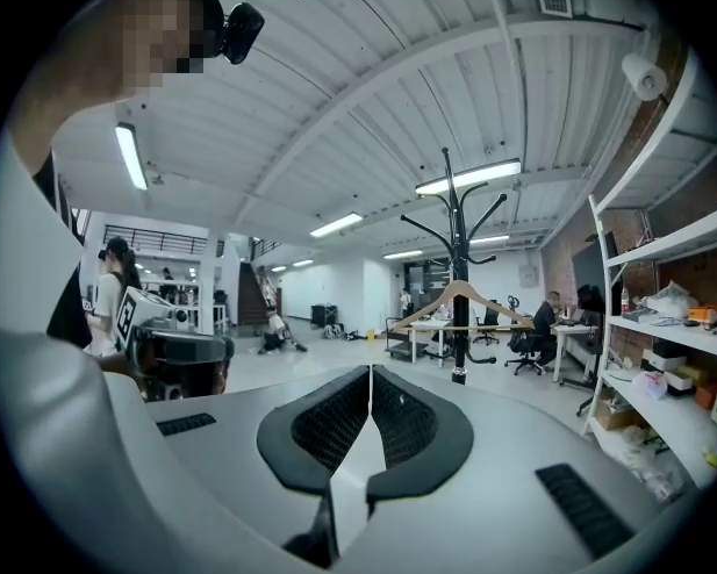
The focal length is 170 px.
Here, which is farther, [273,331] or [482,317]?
[482,317]

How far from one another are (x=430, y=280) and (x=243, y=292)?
20.696 ft

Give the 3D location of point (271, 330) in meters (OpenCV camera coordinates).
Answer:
(-1.882, 0.944, 3.538)

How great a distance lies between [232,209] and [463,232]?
12.814 feet

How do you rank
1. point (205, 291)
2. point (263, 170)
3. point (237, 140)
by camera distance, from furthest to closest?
point (205, 291)
point (263, 170)
point (237, 140)

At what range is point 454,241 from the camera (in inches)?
21.28

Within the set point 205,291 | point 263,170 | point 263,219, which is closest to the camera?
point 263,170

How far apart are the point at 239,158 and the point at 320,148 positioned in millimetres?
1060

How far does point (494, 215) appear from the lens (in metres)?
2.91

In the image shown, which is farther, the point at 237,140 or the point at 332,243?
the point at 332,243

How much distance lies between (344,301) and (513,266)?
5190 mm

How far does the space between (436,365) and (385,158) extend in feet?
10.66

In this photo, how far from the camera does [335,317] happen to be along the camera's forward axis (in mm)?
5388

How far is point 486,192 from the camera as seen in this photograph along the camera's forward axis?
192.9 cm

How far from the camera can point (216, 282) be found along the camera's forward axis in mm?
4814

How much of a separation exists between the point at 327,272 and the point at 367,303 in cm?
164.4

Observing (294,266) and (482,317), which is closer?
(482,317)

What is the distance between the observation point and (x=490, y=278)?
449.4cm

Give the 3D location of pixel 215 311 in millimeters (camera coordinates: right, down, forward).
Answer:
(-3672, 658, 3818)

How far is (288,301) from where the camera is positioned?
249.70 inches

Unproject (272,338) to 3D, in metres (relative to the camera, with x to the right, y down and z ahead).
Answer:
(-1.852, 1.115, 3.512)

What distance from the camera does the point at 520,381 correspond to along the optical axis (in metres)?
1.72

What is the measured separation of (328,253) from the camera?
541.3 centimetres
